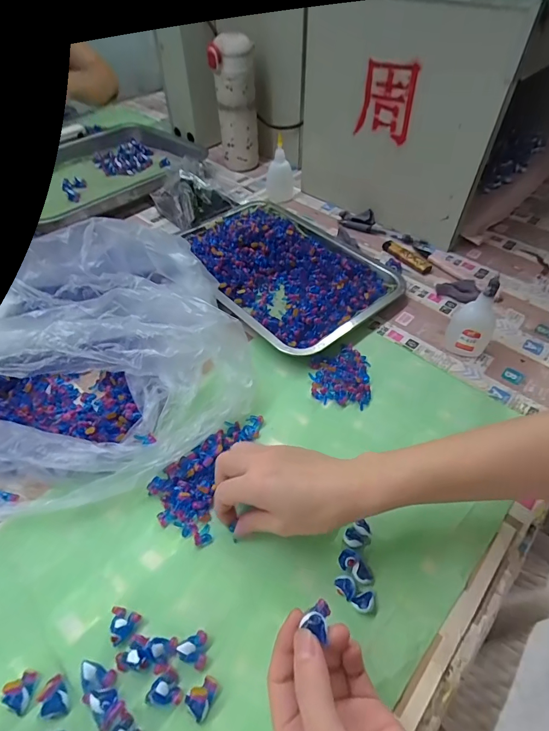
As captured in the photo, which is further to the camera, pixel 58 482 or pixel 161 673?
pixel 58 482

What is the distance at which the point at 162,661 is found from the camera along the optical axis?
26.6cm

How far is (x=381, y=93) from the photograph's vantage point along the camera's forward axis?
1.793ft

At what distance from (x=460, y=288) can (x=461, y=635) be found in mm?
395

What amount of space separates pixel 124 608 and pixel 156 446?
0.401 ft

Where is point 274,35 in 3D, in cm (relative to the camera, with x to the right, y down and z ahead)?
(0.0, -59.4, 70.1)

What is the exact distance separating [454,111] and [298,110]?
0.32 m

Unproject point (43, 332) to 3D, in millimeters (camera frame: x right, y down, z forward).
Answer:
(-179, -25, 303)

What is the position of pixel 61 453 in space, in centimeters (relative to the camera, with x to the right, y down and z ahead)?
(-18.2, 7.5, 33.4)

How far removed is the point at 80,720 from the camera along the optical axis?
0.25 m

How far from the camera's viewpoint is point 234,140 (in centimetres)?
74.7

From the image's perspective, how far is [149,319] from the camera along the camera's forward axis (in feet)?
1.18

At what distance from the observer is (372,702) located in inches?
8.87

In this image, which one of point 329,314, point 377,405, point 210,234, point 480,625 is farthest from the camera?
point 210,234

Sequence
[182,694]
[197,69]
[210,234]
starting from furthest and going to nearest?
[197,69]
[210,234]
[182,694]

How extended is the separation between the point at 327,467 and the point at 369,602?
10.2cm

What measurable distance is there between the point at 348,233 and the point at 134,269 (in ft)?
1.10

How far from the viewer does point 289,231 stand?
57.4cm

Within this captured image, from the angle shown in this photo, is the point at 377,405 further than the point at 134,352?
Yes

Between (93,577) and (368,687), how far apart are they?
0.699 ft

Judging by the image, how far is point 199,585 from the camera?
301 millimetres

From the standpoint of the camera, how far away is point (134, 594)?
29.8cm

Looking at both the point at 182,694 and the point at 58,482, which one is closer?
the point at 182,694
